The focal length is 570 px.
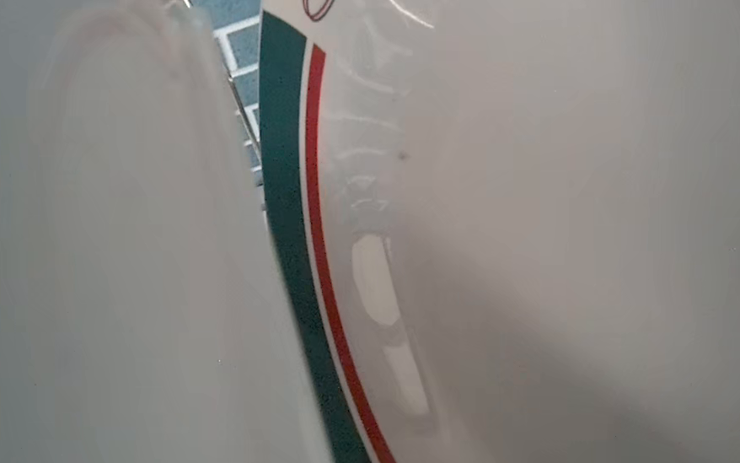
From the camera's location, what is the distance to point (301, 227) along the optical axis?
0.173m

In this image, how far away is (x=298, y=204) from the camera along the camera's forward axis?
17.4 cm

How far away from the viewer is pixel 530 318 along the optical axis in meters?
0.122

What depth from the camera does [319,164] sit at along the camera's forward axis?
0.170 meters

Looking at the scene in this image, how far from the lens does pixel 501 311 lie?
12.9 centimetres

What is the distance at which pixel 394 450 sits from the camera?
15.8 cm

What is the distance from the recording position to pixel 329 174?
168mm

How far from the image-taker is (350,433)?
16.2cm

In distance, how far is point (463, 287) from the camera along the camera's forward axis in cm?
13.7
